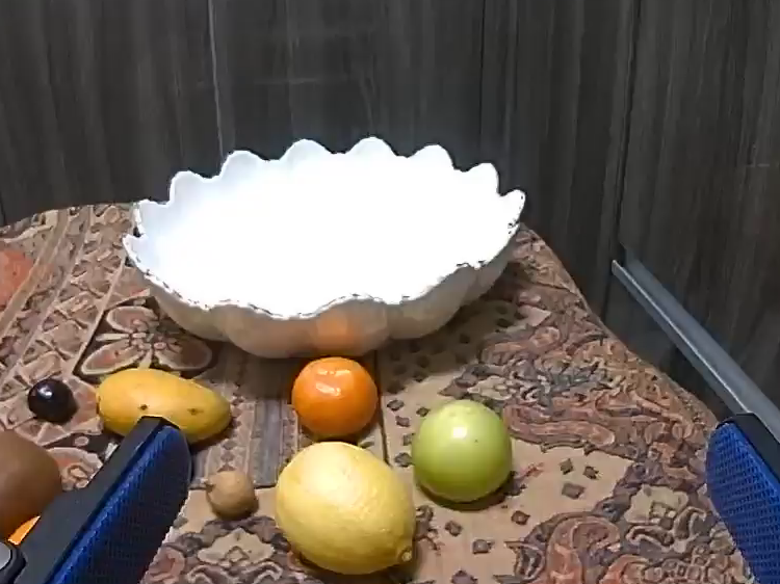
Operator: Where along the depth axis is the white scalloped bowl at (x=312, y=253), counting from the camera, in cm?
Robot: 51.0 cm
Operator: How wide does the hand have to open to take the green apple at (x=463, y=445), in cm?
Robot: 4.5 cm
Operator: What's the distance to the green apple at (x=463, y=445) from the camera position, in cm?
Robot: 27.6 cm
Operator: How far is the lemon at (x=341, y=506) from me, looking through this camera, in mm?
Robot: 231 mm
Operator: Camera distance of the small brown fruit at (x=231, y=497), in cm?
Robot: 26.6 cm
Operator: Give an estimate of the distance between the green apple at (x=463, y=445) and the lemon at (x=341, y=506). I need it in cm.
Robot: 6.6 cm
